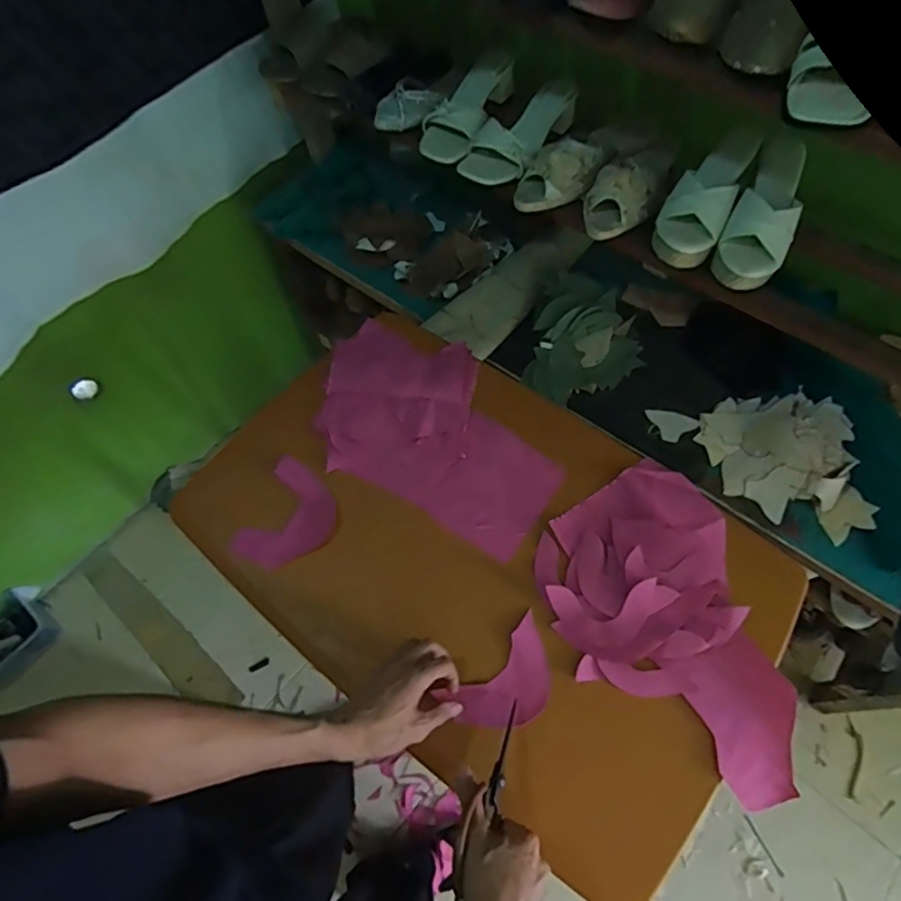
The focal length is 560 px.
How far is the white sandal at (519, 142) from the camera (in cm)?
84.1
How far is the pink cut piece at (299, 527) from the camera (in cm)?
74.8
